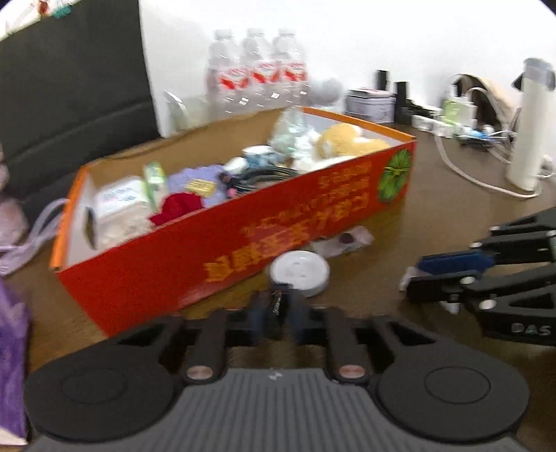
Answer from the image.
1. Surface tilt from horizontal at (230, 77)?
83°
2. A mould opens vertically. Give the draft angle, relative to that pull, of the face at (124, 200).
83°
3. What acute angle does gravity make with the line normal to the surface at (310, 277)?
0°
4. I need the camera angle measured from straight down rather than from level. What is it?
54°
